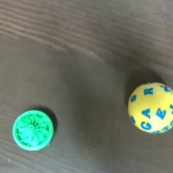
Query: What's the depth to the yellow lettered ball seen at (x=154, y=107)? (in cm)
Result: Estimated at 26.1 centimeters.
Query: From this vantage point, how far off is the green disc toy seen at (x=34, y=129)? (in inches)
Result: The camera is 11.3 inches from the green disc toy seen at (x=34, y=129).
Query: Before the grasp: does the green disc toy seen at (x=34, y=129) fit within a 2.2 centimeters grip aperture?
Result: no
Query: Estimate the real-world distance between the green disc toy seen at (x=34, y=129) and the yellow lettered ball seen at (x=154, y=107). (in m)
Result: Close to 0.151 meters.
